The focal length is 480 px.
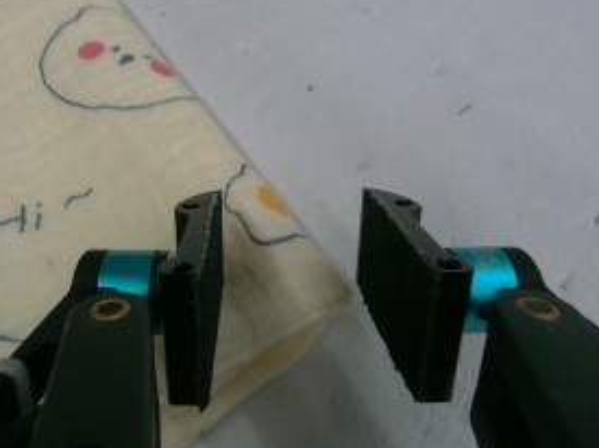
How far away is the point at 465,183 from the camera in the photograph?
0.125 metres

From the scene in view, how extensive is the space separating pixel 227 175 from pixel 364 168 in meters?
0.038

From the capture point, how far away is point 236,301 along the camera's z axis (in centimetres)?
9.7

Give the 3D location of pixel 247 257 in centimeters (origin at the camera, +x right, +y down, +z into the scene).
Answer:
(-1.1, 0.7, 10.1)

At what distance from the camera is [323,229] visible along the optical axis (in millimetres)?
122

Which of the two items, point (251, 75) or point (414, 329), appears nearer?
point (414, 329)

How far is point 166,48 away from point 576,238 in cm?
13.3

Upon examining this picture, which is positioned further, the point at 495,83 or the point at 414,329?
the point at 495,83

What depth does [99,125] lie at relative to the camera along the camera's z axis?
132mm

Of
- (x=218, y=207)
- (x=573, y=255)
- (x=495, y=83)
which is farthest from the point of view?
(x=495, y=83)

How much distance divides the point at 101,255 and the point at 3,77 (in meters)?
0.114

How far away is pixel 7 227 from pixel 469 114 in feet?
0.421

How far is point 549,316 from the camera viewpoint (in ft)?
0.228

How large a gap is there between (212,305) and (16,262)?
65mm

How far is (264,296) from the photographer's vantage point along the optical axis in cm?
9.7

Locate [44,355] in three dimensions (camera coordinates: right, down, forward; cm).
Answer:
(-3.7, 1.9, 6.4)

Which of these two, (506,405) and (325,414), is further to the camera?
(325,414)

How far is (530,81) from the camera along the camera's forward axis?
136mm

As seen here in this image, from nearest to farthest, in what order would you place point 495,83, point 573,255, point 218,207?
point 218,207 → point 573,255 → point 495,83

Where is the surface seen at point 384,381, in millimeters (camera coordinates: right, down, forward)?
(18, 34, 107)

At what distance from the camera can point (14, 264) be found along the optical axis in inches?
4.39

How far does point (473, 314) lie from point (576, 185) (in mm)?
64

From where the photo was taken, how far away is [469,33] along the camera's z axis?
0.479 feet
